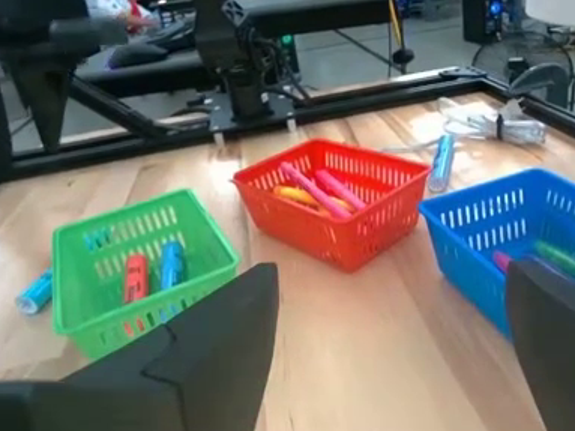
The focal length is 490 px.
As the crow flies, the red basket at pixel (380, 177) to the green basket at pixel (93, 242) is twenty-five centimetres.
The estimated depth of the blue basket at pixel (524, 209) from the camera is thirty-nine centimetres.
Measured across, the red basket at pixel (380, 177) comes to seventeen centimetres.
